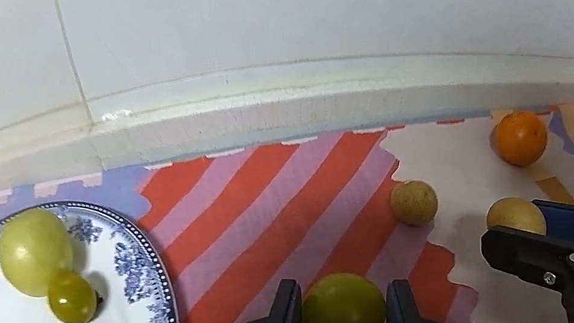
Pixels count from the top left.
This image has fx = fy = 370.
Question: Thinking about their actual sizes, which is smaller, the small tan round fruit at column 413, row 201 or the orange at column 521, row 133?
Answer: The small tan round fruit

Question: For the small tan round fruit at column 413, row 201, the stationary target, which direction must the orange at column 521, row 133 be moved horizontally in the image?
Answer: Left

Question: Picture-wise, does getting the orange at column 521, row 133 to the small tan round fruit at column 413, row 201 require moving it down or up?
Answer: Down

